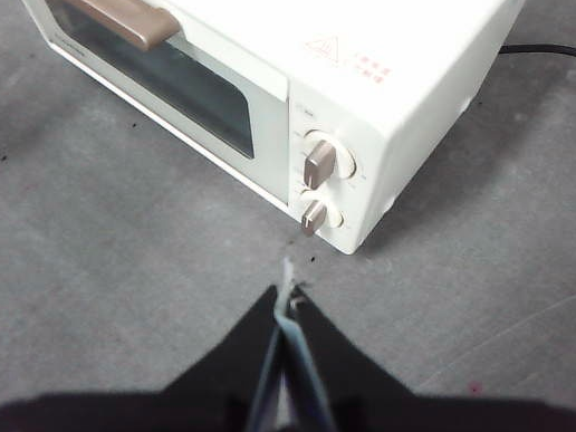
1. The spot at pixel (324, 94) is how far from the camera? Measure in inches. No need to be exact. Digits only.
10
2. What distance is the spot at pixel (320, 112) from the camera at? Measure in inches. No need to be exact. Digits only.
11
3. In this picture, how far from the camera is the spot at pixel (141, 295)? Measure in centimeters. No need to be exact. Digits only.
42
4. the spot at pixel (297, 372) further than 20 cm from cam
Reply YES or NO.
NO
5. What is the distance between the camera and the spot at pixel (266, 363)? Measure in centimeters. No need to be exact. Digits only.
9
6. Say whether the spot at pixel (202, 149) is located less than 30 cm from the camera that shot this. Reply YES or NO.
NO
